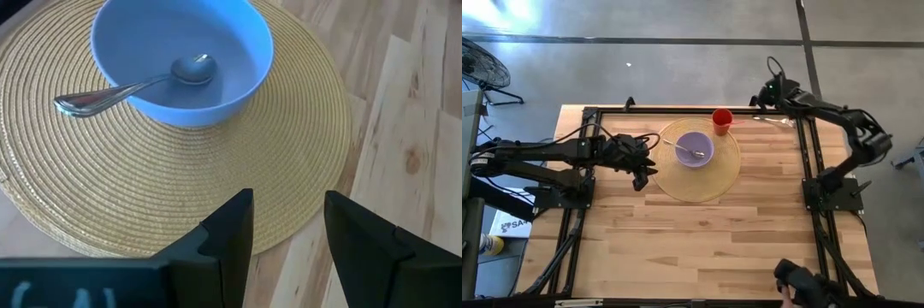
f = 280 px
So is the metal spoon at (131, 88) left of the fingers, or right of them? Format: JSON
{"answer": "left"}
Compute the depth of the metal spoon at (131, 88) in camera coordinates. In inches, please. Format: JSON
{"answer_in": 8.0}
